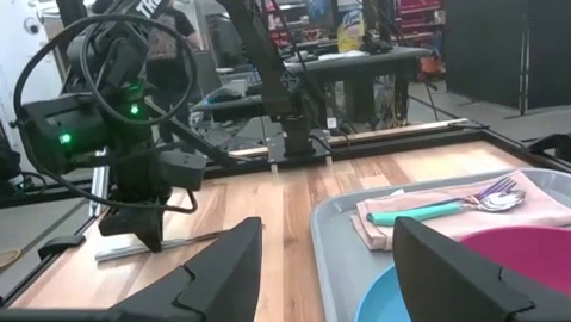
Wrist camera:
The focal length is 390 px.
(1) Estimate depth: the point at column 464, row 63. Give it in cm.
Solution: That's 398.9cm.
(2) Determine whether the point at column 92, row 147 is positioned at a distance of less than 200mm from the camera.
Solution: No.
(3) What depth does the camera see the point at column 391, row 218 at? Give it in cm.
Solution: I'd say 48.3cm.
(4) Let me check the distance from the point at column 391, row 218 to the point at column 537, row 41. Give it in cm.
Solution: Roughly 357.5cm in a straight line.
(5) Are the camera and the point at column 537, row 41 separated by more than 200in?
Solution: No.
